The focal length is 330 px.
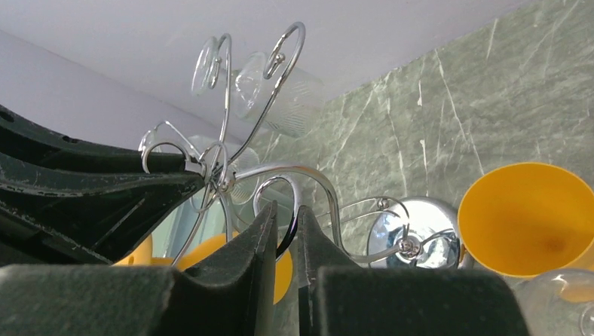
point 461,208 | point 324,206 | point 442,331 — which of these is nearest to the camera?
point 442,331

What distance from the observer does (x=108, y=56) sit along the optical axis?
2.165ft

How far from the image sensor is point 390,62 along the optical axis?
579mm

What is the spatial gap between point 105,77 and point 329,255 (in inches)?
31.11

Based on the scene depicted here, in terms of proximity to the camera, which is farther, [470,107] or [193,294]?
[470,107]

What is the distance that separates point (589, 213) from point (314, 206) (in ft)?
1.423

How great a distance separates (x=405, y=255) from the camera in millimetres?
434

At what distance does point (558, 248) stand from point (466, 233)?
11.3 centimetres

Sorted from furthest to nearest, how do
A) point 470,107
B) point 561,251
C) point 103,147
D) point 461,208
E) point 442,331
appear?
point 470,107 > point 561,251 > point 461,208 > point 103,147 > point 442,331

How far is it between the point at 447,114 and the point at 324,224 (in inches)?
10.71

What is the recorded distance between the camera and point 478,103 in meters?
0.449

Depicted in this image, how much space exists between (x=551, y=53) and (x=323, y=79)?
0.361 metres

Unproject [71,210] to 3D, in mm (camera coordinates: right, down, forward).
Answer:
(-126, 24, 182)

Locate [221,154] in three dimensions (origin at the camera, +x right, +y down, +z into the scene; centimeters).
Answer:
(-5.7, -1.0, 25.0)

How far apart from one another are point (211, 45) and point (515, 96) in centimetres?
38.0

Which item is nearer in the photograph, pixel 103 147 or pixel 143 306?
pixel 143 306

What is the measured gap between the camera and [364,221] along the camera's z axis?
1.727ft

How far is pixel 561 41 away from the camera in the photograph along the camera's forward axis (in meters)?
0.396

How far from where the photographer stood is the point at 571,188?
228mm

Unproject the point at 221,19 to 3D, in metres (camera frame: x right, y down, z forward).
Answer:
(-0.126, -0.247, 0.545)

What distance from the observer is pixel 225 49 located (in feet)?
0.988

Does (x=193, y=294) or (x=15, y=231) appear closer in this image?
(x=193, y=294)

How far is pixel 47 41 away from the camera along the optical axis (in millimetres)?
632
